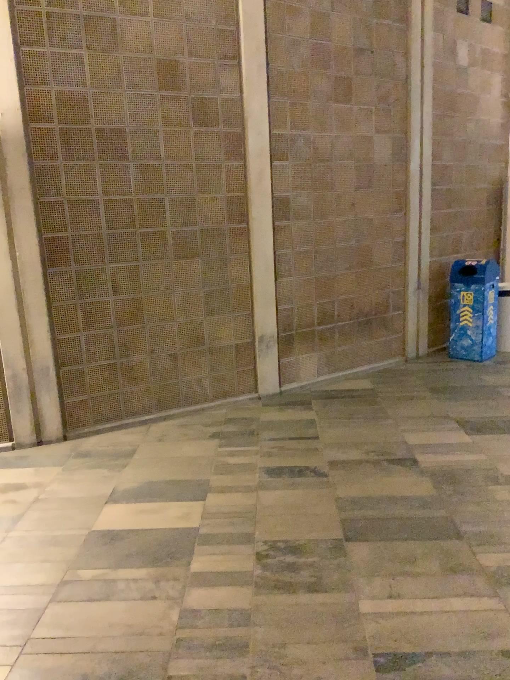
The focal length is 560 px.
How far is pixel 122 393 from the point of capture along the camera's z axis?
4586 mm

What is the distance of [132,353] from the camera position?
4.57 meters

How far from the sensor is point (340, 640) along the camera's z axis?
2.19 meters

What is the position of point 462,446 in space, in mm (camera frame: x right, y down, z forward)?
(1427, 779, 3861)

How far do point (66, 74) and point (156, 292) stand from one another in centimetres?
170

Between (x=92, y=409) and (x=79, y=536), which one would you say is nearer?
(x=79, y=536)

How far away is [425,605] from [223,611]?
0.85 meters

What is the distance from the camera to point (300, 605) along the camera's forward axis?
2396mm

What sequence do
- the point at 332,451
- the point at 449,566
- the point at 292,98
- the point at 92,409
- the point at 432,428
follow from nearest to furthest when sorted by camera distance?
the point at 449,566, the point at 332,451, the point at 432,428, the point at 92,409, the point at 292,98

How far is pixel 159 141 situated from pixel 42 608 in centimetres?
330

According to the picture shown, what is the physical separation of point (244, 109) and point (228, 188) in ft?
2.16

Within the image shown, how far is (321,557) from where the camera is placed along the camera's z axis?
272 centimetres

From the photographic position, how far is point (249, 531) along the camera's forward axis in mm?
2990

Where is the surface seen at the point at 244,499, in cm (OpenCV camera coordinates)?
(-6, 99, 333)

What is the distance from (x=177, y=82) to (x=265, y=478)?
3032 millimetres

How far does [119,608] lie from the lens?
2439 mm

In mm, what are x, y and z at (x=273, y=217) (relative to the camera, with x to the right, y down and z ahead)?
(173, -1006, 4941)

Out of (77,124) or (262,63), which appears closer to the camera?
(77,124)

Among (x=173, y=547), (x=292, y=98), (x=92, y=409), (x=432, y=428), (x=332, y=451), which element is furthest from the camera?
(x=292, y=98)

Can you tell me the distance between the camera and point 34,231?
13.2ft

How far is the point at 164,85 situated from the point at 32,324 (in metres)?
2.07

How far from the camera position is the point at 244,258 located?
488 centimetres

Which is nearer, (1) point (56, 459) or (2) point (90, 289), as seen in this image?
(1) point (56, 459)
